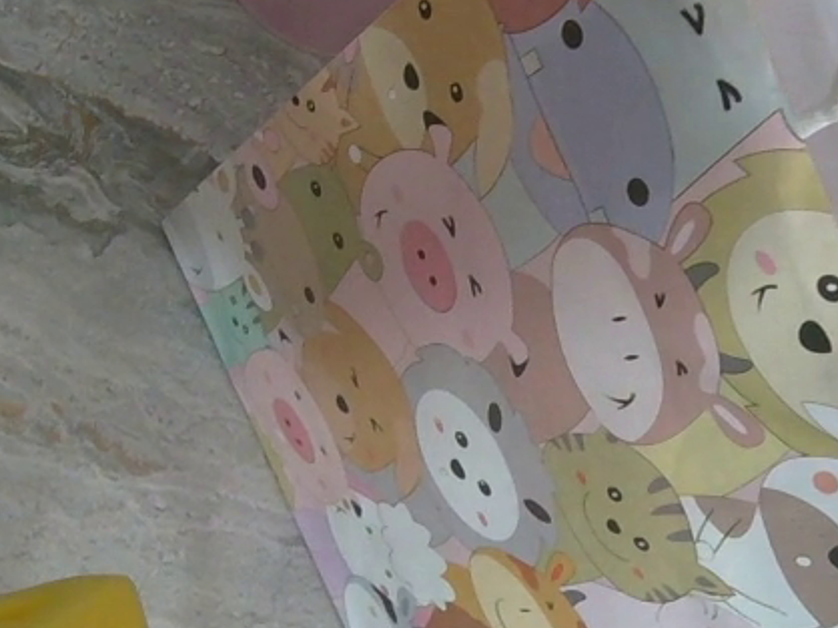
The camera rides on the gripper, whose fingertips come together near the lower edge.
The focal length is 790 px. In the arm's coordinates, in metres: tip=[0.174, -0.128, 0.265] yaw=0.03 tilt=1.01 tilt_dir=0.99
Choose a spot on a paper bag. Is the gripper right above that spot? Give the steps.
Paper bag: pixel (554, 344)
Where the gripper would land: (51, 595)
Gap right in the image ≈ 0.066 m
Gap up in the image ≈ 0.063 m
Image right, in the arm's axes = (cos(yaw), sin(yaw)) = (cos(0.03), sin(0.03)) = (1.000, 0.030)
Image up, in the arm's axes = (-sin(yaw), cos(yaw)) = (-0.030, 1.000)
Move = gap right × image right + gap up × image up = 0.066 × (1.000, 0.030) + 0.063 × (-0.030, 1.000) = (0.064, 0.065) m
Target = tip + move = (0.174, -0.128) + (0.064, 0.065) = (0.238, -0.063) m
Length of the move = √(0.064² + 0.065²) = 0.091 m
Lined up (within 0.02 m)? 0.091 ≥ 0.02, so no
